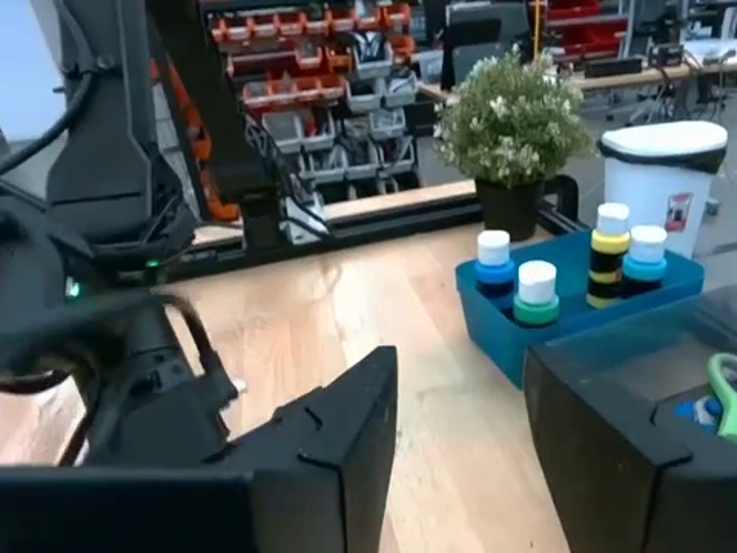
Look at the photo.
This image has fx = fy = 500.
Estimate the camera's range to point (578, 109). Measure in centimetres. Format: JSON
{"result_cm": 52.0}
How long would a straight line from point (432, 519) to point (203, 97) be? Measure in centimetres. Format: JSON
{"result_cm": 44.6}
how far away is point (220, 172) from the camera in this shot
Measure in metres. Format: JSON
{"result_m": 0.589}
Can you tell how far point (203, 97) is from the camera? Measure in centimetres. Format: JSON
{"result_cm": 51.8}
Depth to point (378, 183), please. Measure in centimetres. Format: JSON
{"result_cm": 230.9}
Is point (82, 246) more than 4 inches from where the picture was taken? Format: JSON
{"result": true}
